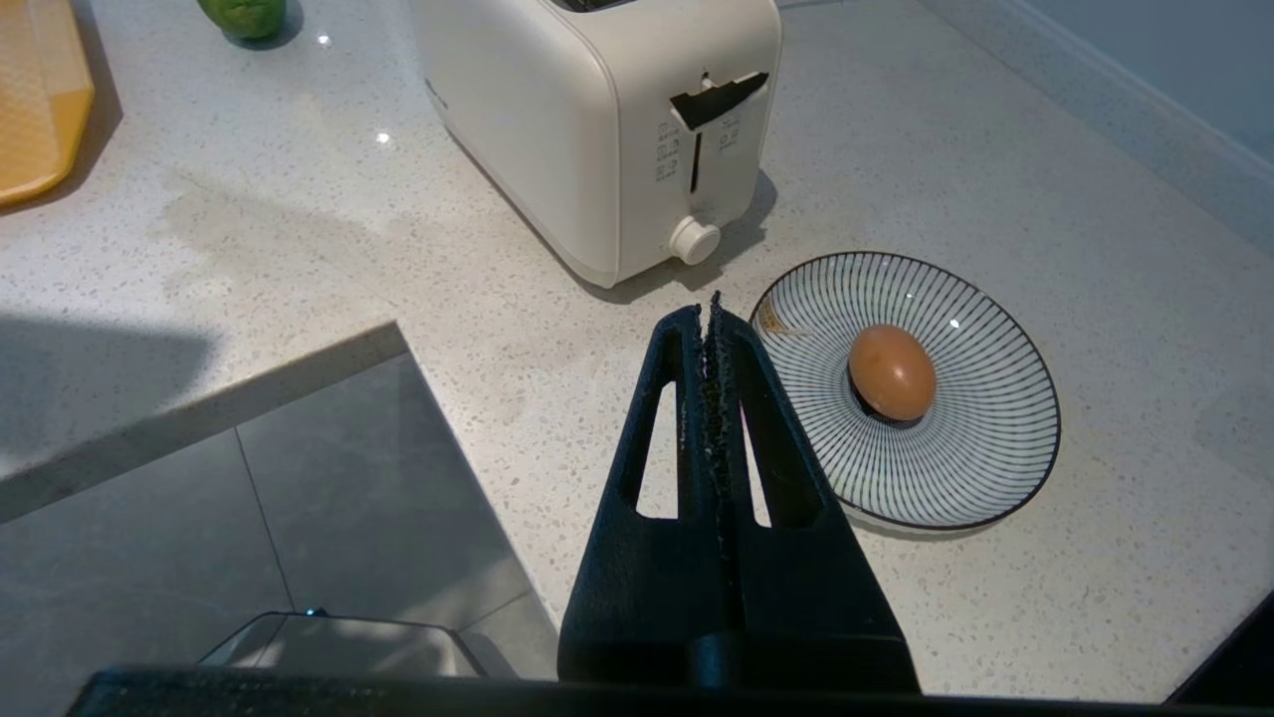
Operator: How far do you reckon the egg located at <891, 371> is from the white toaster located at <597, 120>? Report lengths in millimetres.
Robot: Approximately 209 millimetres.
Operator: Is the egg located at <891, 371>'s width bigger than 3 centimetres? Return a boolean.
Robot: True
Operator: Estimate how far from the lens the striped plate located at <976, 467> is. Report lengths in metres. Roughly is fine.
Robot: Looks like 0.36 metres.
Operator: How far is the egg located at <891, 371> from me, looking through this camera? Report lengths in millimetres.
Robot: It's about 359 millimetres away.
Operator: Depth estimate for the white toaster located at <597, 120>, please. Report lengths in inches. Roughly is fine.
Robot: Maybe 12 inches.
